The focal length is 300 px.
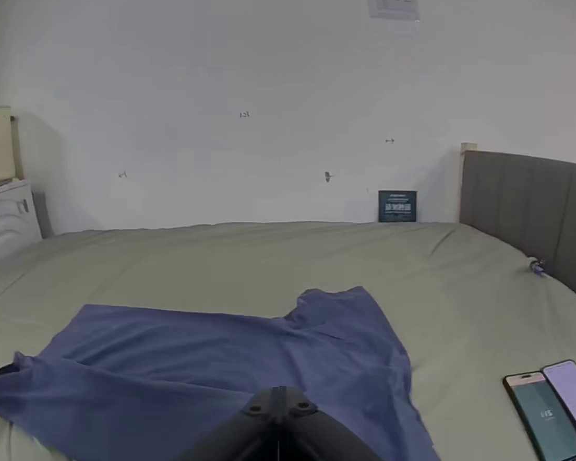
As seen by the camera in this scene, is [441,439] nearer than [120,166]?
Yes

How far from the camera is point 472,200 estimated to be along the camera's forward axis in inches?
39.65

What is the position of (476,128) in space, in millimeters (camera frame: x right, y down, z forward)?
(844, -483, 1128)

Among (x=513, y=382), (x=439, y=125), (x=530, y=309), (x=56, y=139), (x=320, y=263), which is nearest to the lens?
(x=513, y=382)

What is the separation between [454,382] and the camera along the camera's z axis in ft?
1.09

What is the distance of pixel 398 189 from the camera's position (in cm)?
123.8

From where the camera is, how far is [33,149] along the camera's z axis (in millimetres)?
1300

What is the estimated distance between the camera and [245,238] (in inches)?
39.15

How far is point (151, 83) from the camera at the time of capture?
3.896 ft

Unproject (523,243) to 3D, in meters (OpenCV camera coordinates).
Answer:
(0.675, 0.014, 0.678)

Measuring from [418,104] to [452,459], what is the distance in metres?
1.26

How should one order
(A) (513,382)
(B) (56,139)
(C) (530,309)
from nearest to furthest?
(A) (513,382)
(C) (530,309)
(B) (56,139)

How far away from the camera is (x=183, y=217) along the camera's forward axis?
1340 millimetres

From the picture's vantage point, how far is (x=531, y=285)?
0.52m

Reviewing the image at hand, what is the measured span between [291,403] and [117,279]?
76.5 centimetres

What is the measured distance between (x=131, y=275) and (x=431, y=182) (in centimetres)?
121.5

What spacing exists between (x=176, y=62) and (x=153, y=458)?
1.42 meters

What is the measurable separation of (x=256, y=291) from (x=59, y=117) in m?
1.55

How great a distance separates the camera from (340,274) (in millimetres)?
678

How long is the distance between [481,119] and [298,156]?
86.3 cm

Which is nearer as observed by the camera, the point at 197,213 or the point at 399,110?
the point at 399,110

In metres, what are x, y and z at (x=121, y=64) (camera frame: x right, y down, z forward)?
(-0.790, -0.833, 1.164)

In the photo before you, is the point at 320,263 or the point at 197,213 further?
the point at 197,213
